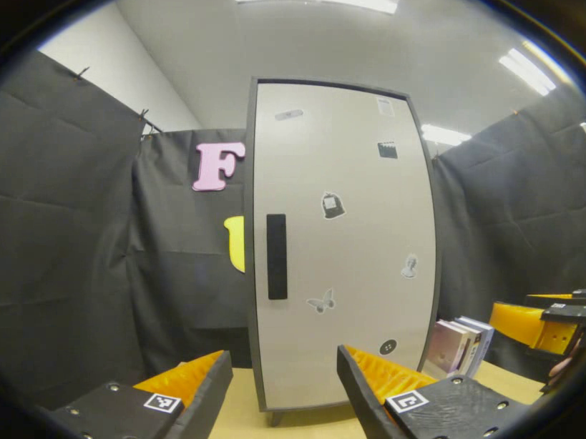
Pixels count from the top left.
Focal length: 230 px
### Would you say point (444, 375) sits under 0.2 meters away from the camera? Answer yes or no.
no

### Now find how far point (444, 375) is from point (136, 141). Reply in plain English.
A string stretched from point (136, 141) to point (444, 375) would measure 192.5 centimeters.

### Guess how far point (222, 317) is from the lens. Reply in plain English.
The estimated depth of point (222, 317) from the camera is 98.9 centimeters.

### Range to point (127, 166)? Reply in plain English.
The depth of point (127, 166) is 104.4 centimeters.

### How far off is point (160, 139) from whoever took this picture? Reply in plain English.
The depth of point (160, 139) is 119.8 centimeters.

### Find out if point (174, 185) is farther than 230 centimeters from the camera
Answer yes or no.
no

